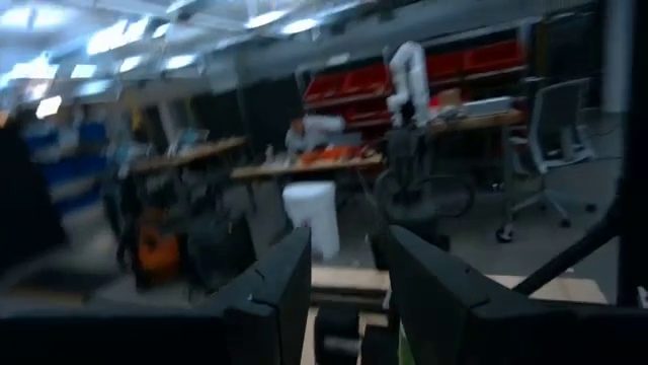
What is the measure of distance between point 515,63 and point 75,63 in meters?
5.224

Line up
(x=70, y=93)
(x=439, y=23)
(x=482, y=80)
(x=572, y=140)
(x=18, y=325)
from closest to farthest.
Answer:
1. (x=18, y=325)
2. (x=572, y=140)
3. (x=482, y=80)
4. (x=70, y=93)
5. (x=439, y=23)

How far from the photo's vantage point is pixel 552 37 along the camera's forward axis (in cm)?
362.7

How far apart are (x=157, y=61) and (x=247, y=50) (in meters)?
1.252

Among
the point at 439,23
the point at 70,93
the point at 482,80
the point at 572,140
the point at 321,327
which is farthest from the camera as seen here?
the point at 439,23

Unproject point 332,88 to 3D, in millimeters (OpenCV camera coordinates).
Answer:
(69, -1060, 3590)

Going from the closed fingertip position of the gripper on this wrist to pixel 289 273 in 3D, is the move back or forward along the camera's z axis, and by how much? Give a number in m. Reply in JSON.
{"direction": "back", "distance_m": 0.038}

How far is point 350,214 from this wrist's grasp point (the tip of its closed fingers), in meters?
3.318

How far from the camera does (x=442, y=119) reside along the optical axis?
100.89 inches

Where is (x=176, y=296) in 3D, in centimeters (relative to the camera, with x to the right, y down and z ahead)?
(-116.8, 86.6, 254.3)

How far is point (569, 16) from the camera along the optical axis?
3.589 meters

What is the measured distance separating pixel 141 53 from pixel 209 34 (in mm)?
938

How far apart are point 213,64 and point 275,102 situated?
1.488 metres

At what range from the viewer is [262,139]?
400.2 cm

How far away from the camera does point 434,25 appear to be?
172.86 inches

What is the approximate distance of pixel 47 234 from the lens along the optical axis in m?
3.690

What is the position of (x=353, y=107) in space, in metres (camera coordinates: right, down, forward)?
(0.300, -0.842, 3.564)

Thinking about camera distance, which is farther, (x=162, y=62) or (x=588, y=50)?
(x=162, y=62)

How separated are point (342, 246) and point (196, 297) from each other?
1218 millimetres

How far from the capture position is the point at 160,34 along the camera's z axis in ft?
14.528

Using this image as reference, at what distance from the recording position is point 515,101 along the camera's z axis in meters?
2.488

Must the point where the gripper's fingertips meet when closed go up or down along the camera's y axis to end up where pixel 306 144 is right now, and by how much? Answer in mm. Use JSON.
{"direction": "up", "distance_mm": 426}

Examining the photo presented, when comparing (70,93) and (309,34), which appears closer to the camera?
(70,93)

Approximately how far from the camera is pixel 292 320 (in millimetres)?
70

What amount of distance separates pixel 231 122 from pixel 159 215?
5.918ft

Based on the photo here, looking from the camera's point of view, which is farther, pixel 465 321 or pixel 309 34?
pixel 309 34

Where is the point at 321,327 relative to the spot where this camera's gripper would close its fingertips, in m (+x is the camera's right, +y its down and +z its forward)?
(-0.015, 0.115, 0.198)
